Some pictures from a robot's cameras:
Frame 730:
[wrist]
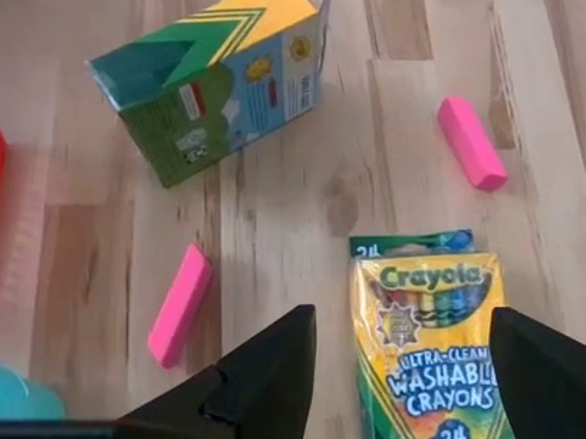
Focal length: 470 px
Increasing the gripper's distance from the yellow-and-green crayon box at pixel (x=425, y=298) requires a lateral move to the left.
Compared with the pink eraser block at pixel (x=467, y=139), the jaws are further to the left in the image.
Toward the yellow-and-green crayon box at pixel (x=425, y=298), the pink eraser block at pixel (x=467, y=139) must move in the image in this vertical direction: down.
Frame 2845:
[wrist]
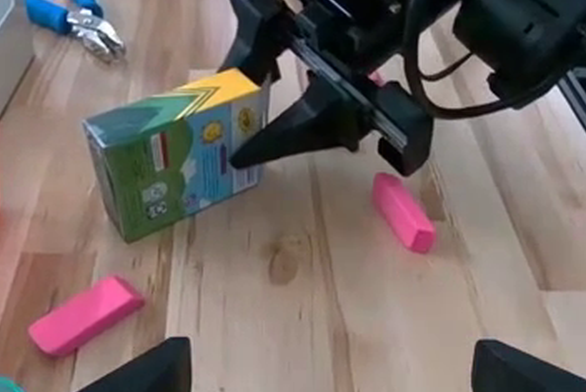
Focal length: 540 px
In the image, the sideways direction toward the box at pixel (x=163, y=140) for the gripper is left.
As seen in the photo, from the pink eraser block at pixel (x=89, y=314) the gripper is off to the right.
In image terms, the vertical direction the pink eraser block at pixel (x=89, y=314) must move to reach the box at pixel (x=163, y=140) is up.
